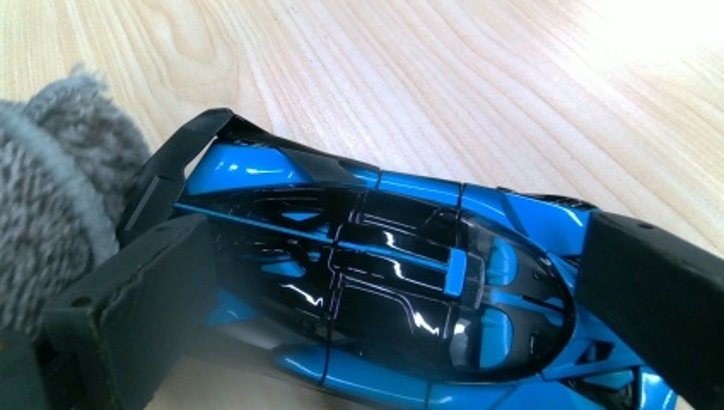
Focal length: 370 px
How far does the camera sit from the spot at 245,94?
=> Roughly 16.3 cm.
Please compare the spot at 622,89 and the spot at 330,164 and say which is nearer to the camera.
=> The spot at 330,164 is closer.
Can you tell how far the spot at 665,289 is from the camera?
=> Estimated at 6.4 cm.
Give the depth of the spot at 620,352 relative to the camera.
=> Roughly 8.5 cm.
How far is the spot at 620,352 located from the spot at 140,229?
=> It comes to 12.1 cm.
Range to the spot at 40,40?
=> 18.8 cm from the camera.
Report the depth value at the spot at 140,229.
=> About 9.6 cm.
